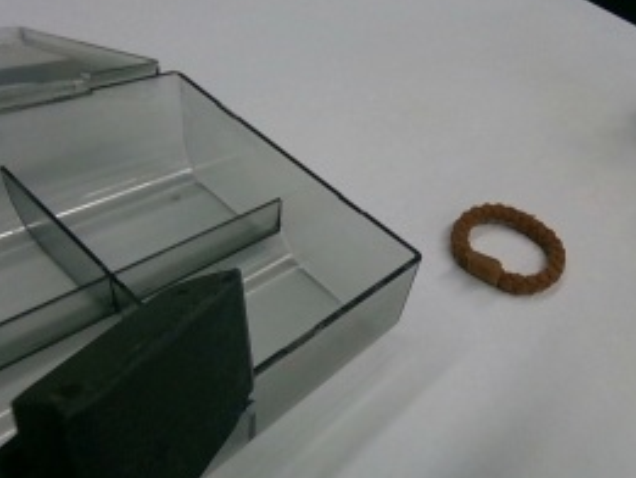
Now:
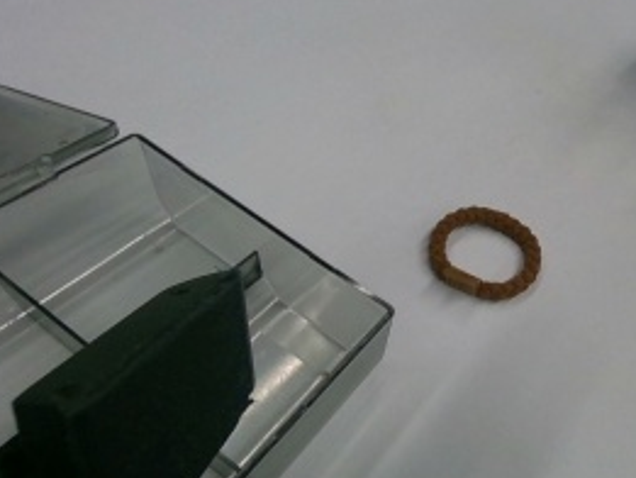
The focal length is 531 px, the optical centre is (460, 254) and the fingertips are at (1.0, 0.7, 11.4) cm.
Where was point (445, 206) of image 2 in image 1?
[470, 201]
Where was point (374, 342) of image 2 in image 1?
[395, 285]
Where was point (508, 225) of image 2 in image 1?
[532, 226]
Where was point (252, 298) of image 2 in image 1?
[263, 254]
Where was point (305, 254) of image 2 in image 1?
[334, 195]
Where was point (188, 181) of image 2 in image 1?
[222, 120]
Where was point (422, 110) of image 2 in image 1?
[451, 120]
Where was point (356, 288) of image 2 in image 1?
[384, 230]
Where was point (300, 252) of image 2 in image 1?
[329, 193]
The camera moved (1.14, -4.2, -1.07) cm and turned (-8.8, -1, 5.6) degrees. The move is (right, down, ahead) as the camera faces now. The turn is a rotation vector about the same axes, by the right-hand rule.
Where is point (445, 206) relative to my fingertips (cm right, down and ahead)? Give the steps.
In image 1: (470, 201)
Lens distortion: small
Corrected for the turn = (470, 201) rotated by (8.8, 1, -5.6) degrees = (470, 116)
Parallax in y = 116 - 206 = -90 px
Pixels from centre = 116 - 254 = -138 px
Depth = (focal length * move down - pixels from centre * move ahead) / parallax = (531 * (-4.2) - (-138) * (-1.07)) / (-90) = (-2230.2 - 147.66) / (-90) = -2377.86 / (-90) = 26.4 cm
Right of the camera = (x - centre x) * depth / focal length = (445 - 460) * 26.4 / 531 = -0.7 cm
Down from the camera = (y - centre y) * depth / focal length = (206 - 254) * 26.4 / 531 = -2.4 cm
Offset = (right, down, depth) - fingertips = (-0.7, -2.4, 26.4) - (1.0, 0.7, 11.4) = (-1.7, -3.1, 15.0) cm
Between the fingers? no
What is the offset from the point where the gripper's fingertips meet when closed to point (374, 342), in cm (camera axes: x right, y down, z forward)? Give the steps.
In image 1: (395, 285)
Lens distortion: small
Corrected for the turn = (395, 285) rotated by (8.8, 1, -5.6) degrees = (404, 209)
Parallax in y = 209 - 342 = -133 px
Pixels from centre = 209 - 254 = -45 px
Depth = (focal length * move down - pixels from centre * move ahead) / parallax = (531 * (-4.2) - (-45) * (-1.07)) / (-133) = (-2230.2 - 48.15) / (-133) = -2278.35 / (-133) = 17.1 cm
Right of the camera = (x - centre x) * depth / focal length = (374 - 460) * 17.1 / 531 = -2.8 cm
Down from the camera = (y - centre y) * depth / focal length = (342 - 254) * 17.1 / 531 = 2.8 cm
Offset = (right, down, depth) - fingertips = (-2.8, 2.8, 17.1) - (1.0, 0.7, 11.4) = (-3.8, 2.1, 5.7) cm
Between the fingers? no
